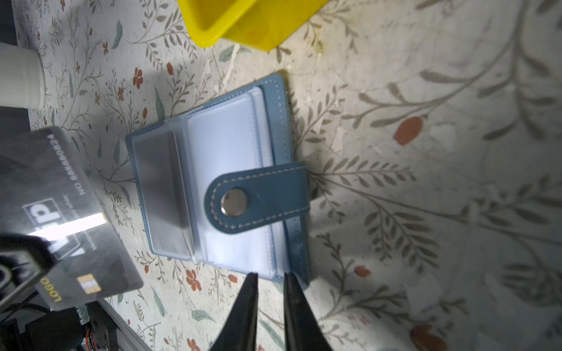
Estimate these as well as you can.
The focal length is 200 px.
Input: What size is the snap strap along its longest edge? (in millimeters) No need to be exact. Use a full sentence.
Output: In the real world, the longest dimension of the snap strap is about 43 mm.
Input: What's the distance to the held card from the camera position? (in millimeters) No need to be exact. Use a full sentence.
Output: From the viewpoint of this photo, the held card is 93 mm away.
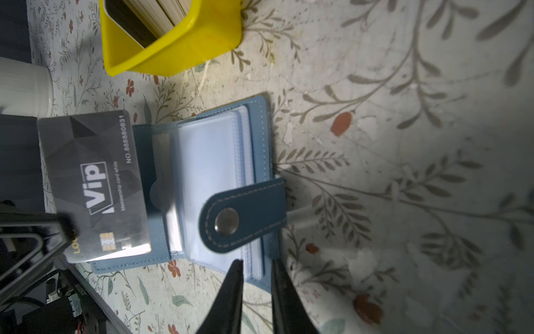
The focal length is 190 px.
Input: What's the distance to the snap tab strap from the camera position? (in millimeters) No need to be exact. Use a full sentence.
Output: From the viewpoint of this photo, the snap tab strap is 74 mm away.
